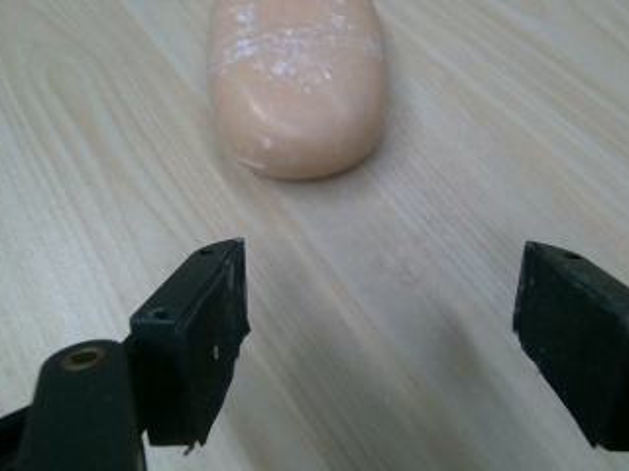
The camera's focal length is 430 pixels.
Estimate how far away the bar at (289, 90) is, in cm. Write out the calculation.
True size ≈ 5.5 cm
Edge pixels: (211, 90), (388, 90)
Size in the image = 388 - 211 = 177 px
Distance from the camera = focal length × true size / size in the image = 430 × 5.5 / 177 = 13.4 cm
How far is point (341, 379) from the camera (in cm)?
12.2
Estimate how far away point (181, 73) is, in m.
0.16
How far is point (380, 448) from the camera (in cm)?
11.6
